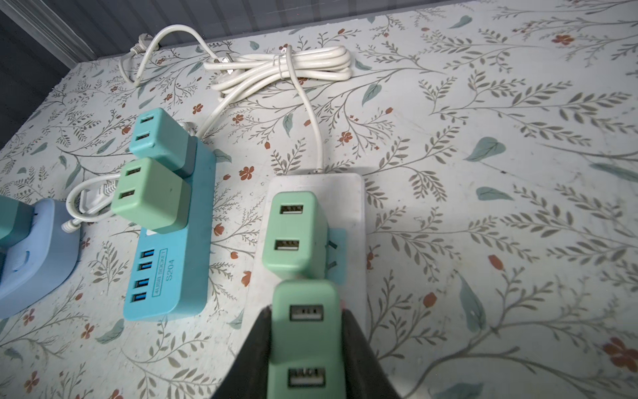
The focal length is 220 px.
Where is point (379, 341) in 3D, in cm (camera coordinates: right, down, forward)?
(4.7, 9.0, 14.6)

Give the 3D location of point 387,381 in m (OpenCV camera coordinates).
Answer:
(0.022, 0.048, 0.061)

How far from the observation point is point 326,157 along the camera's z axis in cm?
22.1

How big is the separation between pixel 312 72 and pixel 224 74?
0.380 feet

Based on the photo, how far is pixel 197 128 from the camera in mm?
289

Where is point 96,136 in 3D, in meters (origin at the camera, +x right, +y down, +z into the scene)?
(-0.320, -0.082, 0.339)

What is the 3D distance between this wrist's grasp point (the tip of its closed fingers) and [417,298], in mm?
97

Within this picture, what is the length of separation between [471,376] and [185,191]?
9.16 inches

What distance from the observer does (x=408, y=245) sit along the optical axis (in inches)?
6.59

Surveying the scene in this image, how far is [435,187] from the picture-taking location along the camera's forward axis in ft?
0.59

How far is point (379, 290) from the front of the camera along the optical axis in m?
0.16

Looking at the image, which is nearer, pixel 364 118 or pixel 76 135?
pixel 364 118

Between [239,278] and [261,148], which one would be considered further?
[261,148]

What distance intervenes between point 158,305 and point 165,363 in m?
0.05

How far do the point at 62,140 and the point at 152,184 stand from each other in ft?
1.15

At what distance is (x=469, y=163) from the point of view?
183mm

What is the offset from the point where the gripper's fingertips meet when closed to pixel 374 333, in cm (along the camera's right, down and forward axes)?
(4.6, 3.7, 5.4)

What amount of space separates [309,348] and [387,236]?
0.11 m

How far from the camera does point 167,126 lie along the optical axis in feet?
0.62

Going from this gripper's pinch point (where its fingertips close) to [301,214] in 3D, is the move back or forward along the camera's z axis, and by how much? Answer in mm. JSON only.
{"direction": "forward", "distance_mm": 21}

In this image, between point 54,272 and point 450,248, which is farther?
point 54,272

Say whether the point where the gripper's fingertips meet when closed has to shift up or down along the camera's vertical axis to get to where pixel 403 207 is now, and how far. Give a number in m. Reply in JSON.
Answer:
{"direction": "up", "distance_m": 0.040}

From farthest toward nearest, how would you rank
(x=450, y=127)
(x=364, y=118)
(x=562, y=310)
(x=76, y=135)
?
(x=76, y=135) > (x=364, y=118) > (x=450, y=127) > (x=562, y=310)

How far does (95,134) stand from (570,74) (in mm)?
573

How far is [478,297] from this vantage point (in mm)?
144

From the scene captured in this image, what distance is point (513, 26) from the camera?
0.23m

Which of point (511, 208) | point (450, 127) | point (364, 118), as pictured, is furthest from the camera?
point (364, 118)
